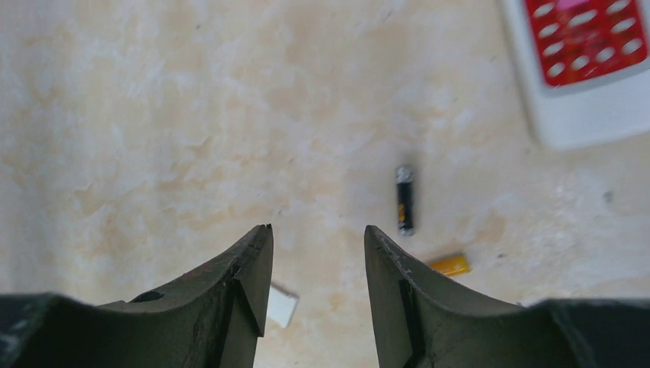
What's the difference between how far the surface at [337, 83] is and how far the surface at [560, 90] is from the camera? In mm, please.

57

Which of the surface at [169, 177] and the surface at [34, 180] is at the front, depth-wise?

surface at [169, 177]

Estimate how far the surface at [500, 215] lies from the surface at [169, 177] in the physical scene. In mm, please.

249

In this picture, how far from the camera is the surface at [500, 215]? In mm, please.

189

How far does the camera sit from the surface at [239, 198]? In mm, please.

253

